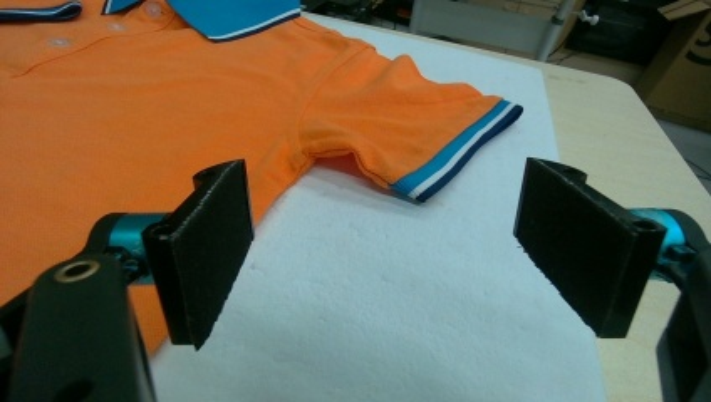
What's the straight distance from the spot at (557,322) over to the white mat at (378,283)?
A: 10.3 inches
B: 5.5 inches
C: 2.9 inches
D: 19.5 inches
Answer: C: 2.9 inches
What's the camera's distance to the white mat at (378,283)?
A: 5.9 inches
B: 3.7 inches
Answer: A: 5.9 inches
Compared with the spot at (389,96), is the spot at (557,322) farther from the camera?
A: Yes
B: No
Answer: B: No
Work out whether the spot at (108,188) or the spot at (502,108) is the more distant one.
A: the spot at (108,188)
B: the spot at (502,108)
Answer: B: the spot at (502,108)
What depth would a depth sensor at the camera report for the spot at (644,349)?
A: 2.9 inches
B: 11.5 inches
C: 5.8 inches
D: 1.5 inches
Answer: C: 5.8 inches
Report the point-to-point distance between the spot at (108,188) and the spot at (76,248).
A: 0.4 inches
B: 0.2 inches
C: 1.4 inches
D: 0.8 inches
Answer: C: 1.4 inches
